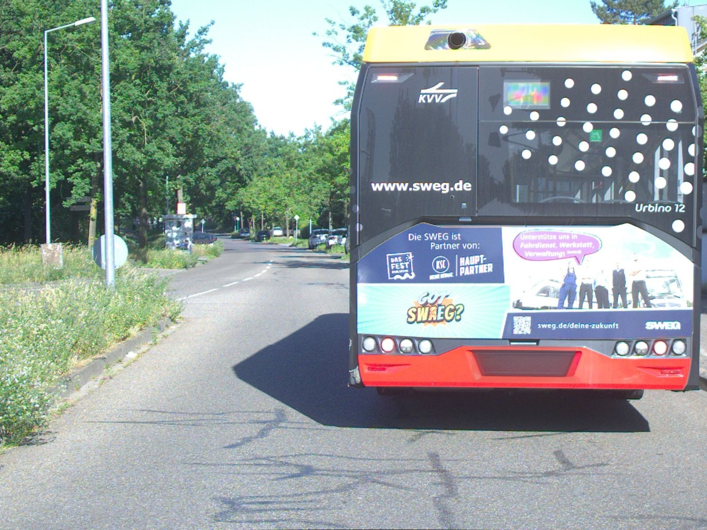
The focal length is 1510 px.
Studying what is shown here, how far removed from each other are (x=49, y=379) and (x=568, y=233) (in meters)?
3.96

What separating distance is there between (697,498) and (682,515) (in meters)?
0.49

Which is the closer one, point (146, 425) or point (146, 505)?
point (146, 505)

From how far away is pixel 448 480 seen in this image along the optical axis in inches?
368

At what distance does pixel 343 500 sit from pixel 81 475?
1.75 meters

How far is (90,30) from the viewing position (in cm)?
5958

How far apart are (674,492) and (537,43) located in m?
3.34

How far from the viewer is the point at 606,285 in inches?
414

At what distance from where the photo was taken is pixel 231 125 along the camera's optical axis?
66.1 metres

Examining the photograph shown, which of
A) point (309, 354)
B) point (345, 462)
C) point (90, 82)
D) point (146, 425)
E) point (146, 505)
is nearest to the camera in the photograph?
point (146, 505)

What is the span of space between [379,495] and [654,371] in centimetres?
262

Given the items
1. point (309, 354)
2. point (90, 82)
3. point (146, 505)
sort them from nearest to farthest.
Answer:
point (146, 505)
point (309, 354)
point (90, 82)

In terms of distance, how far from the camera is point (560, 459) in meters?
10.3

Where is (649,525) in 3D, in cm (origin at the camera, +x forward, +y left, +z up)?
(813, -159, -139)

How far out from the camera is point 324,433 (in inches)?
452

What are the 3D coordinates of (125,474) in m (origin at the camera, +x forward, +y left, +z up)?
(9.48, 1.42, -1.30)

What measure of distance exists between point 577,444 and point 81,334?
210 inches

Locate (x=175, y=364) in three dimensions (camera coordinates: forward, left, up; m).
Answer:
(17.11, 2.01, -1.11)

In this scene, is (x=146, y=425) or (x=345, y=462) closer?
(x=345, y=462)

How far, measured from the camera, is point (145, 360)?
56.9 feet

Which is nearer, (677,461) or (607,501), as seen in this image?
(607,501)

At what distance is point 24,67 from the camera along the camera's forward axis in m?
63.1

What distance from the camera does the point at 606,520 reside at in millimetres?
8175
